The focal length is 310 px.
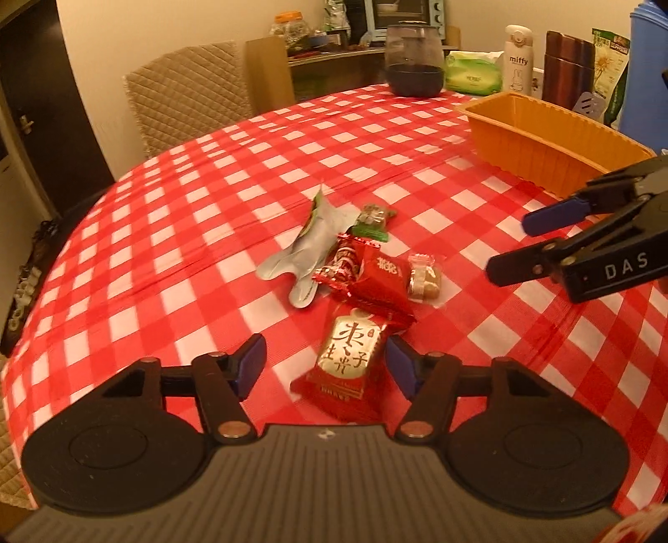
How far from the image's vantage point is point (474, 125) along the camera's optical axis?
11.80 inches

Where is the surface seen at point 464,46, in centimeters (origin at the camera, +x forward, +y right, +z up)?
(109.6, 65.4, 102.3)

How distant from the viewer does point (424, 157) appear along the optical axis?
34.8 cm

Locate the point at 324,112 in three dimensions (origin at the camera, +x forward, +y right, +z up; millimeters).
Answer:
(528, -2, 279)

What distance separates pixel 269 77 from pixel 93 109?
74.9 cm

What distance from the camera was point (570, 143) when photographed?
1.092ft

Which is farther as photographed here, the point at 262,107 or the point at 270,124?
the point at 262,107

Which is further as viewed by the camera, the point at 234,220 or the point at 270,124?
the point at 270,124

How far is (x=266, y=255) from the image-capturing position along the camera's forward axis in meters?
0.25

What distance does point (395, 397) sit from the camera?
0.16 m

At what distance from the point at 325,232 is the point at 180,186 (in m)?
0.25

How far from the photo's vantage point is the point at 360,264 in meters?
0.20

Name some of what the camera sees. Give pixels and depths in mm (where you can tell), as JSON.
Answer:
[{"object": "silver pouch", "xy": [309, 255], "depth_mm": 224}, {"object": "white bottle", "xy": [517, 66], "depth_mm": 443}, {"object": "green-wrapped candy", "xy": [370, 219], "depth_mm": 254}, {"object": "red double-happiness packet", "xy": [382, 279], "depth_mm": 183}, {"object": "gold label", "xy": [351, 363], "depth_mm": 148}, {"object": "clear-wrapped brown candy", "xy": [423, 277]}]

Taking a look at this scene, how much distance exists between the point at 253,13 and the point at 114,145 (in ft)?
2.66

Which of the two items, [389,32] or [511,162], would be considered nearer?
[511,162]

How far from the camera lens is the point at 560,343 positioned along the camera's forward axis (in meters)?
0.16

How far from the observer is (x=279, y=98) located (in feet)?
3.39

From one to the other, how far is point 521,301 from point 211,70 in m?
1.15
